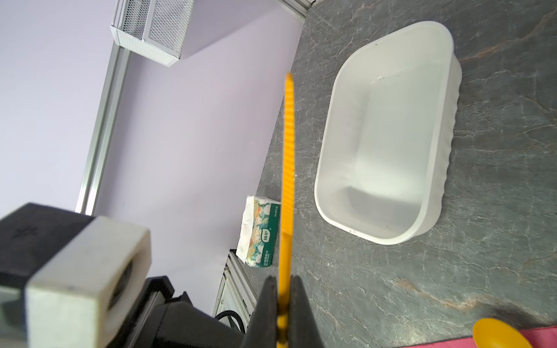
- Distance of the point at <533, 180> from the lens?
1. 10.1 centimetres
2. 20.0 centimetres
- 2.
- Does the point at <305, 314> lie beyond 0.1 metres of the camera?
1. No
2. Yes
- 1.
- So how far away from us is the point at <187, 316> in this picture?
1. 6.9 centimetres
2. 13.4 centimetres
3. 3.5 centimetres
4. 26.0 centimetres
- 2.
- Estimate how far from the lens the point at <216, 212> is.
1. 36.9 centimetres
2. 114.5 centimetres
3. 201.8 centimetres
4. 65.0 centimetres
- 4.
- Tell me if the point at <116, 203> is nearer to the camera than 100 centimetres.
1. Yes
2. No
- 1.
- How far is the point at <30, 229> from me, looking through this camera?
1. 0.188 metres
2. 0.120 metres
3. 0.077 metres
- 3.
